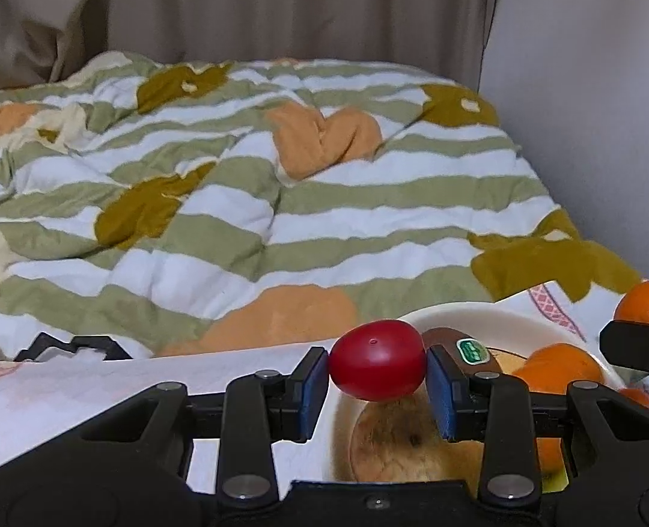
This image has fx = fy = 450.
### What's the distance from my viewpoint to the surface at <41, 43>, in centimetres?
Estimated at 94.3 cm.

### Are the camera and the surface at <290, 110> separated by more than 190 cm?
No.

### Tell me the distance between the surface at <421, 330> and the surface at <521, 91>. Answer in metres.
Roughly 0.961 m.

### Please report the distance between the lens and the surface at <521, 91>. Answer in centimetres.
About 99.1 cm from the camera.

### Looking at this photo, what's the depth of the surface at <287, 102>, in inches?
33.2 in.

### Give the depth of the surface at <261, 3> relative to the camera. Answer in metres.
The depth is 1.090 m.

